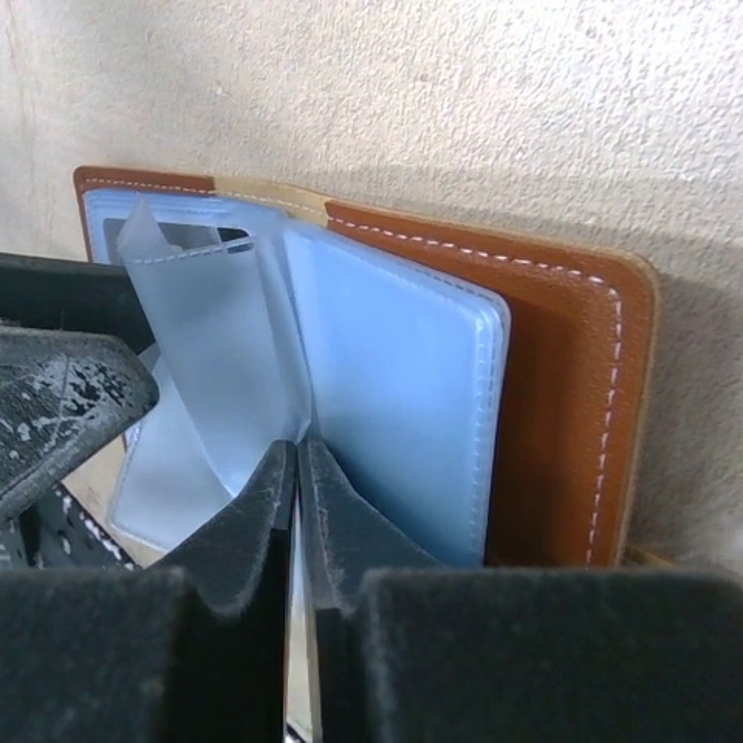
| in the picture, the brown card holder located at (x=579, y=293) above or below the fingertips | Above |
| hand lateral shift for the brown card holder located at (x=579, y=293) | Right: 37 mm |
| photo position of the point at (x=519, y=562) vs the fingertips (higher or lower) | Lower |
